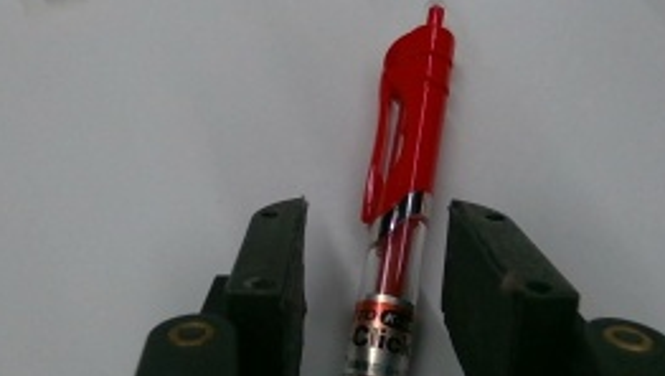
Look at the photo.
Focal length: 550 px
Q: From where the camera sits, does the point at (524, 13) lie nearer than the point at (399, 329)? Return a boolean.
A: false
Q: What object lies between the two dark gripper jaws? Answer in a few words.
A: A red click pen
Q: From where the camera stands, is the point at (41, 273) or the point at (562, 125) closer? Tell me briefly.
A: Pretty sure it's the point at (41, 273).
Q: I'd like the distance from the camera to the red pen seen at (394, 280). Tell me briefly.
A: I'd estimate 10.8 centimetres.
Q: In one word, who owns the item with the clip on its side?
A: Unknown
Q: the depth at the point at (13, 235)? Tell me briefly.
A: I'd estimate 11.8 centimetres.
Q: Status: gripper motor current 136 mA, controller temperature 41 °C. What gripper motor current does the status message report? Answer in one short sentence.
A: The gripper motor current is 136 mA.
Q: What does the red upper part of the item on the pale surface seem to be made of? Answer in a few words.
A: Shiny plastic
